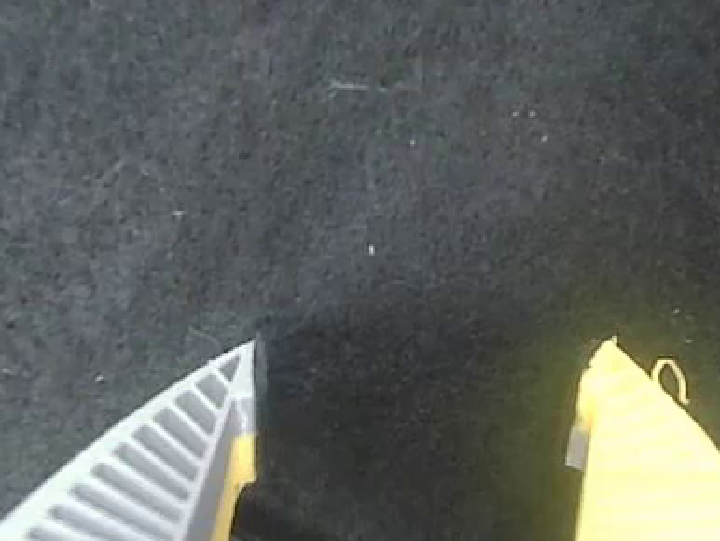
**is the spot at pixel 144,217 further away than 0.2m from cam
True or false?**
false

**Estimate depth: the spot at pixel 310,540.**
0.135m

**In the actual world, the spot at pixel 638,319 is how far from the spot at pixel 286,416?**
0.056m

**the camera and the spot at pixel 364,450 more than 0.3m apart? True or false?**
false

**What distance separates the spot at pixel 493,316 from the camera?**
0.129m

